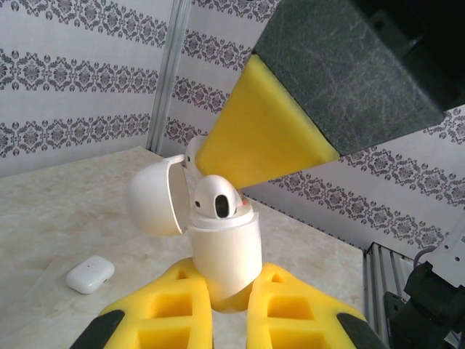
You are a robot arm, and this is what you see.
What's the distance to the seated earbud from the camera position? It's about 78 mm away.
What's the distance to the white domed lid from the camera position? It's about 74 mm away.
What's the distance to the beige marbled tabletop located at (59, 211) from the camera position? It's about 513 mm away.
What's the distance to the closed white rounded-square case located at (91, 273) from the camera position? It's about 385 mm away.
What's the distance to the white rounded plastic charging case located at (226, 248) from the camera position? It's about 75 mm away.
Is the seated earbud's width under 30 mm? Yes.
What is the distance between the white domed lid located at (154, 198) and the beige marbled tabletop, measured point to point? About 527 mm, straight-line.
